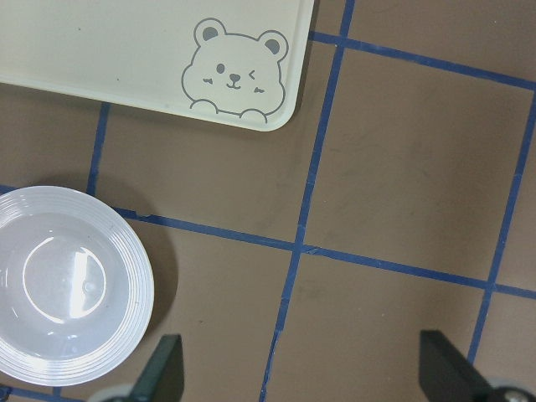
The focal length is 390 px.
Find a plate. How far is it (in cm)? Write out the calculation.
Location: (77, 288)
Opposite edges: (77, 191), (77, 383)
Span in pixels = 383 - 191 = 192 px
Physical span ~ 21.5 cm
Depth = focal length * physical span / span in pixels = 390 * 21.5 / 192 = 43.7 cm
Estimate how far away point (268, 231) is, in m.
0.453
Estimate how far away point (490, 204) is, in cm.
45.7
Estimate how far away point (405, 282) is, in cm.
46.3
